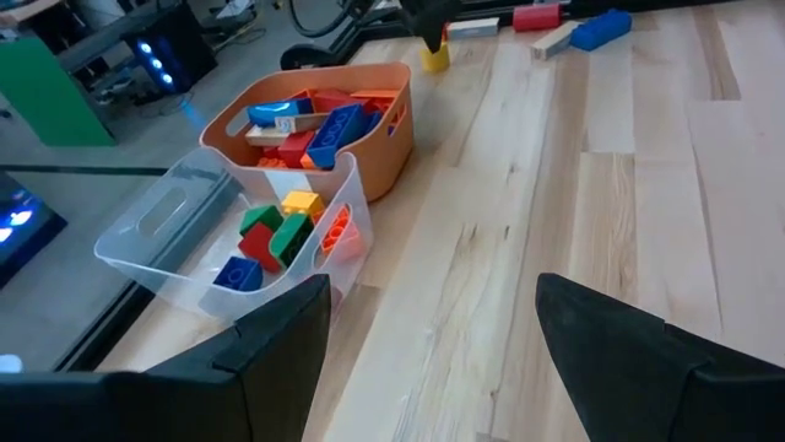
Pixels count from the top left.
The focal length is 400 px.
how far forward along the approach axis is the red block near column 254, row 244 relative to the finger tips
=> ~22.6 cm
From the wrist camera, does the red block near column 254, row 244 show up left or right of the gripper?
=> left
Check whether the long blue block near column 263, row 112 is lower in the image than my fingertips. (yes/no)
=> no
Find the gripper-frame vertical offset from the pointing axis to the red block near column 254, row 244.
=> down: 8.1 cm
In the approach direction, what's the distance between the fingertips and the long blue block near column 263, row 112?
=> ~35.6 cm
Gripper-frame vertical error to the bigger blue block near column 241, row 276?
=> down: 9.9 cm
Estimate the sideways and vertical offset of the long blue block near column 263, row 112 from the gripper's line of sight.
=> left: 15.8 cm, up: 2.2 cm
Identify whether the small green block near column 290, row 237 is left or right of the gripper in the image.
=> left
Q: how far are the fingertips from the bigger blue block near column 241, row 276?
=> ~26.3 cm
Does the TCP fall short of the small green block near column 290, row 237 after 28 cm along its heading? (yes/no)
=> no
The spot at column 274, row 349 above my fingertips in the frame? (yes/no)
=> no
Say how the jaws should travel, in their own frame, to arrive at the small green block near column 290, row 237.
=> left: 10.0 cm, down: 6.9 cm, forward: 21.3 cm
